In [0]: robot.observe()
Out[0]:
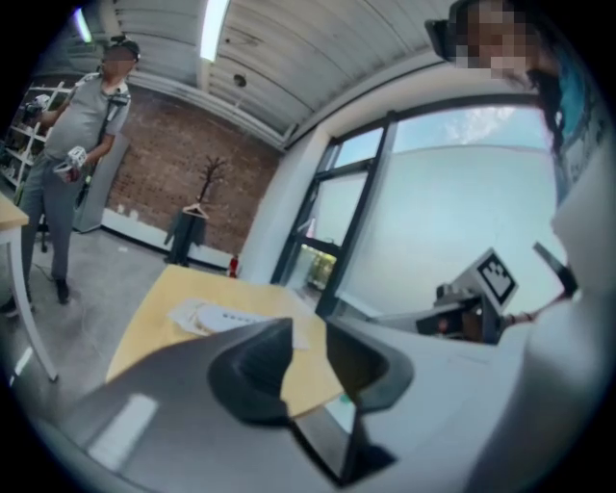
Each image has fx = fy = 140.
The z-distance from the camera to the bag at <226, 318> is 0.3 metres.
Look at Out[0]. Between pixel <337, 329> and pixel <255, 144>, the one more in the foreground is pixel <337, 329>.
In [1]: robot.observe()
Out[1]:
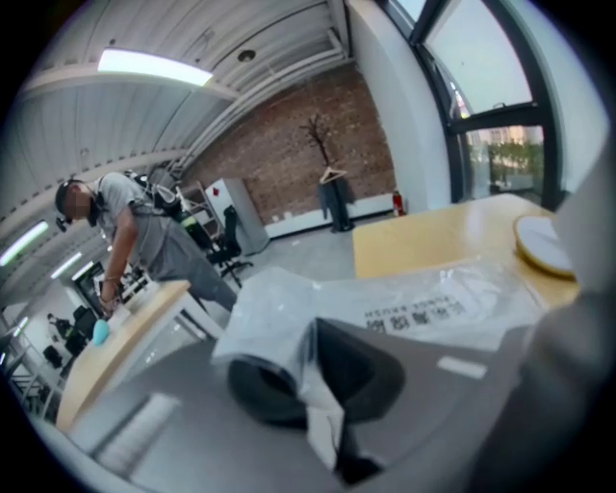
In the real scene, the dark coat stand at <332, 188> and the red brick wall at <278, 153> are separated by 1.2 metres, point to point.
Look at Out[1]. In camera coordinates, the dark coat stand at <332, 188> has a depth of 2.1 metres.
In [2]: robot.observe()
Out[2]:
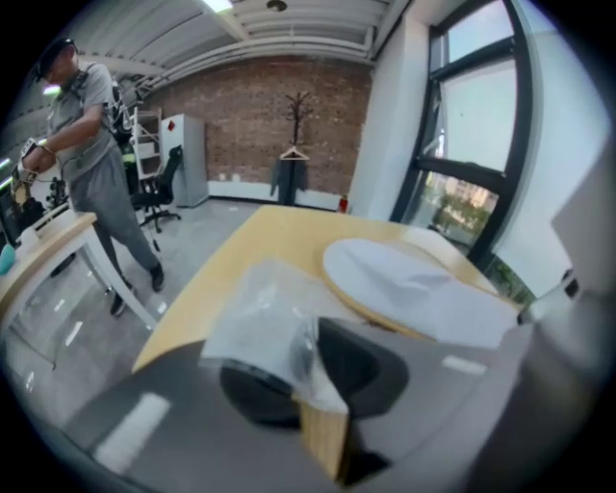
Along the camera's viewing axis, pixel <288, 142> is 2.0 metres out.
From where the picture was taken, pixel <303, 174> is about 2.2 metres away.
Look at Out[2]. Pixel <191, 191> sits 1.9 metres from the camera.
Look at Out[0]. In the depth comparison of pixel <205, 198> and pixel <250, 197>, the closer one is pixel <205, 198>.
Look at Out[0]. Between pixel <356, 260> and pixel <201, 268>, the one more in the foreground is pixel <356, 260>.
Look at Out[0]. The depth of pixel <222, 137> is 2.0 metres.
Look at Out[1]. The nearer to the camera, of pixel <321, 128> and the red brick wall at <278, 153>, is pixel <321, 128>.
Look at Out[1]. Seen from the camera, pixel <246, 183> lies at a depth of 2.7 metres.
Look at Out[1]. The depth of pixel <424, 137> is 0.8 metres.
